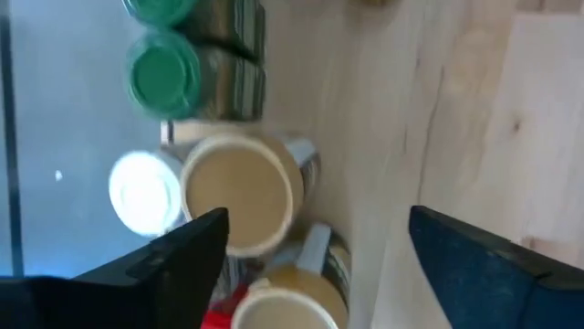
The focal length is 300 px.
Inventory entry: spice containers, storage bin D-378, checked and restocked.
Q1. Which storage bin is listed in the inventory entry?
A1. Storage bin D-378.

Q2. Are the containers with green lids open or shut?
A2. The containers with green lids are shut.

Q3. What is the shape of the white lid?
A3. Round.

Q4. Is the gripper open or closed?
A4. It is open.

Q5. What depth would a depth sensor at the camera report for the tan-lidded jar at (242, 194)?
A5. Approx. 5 inches

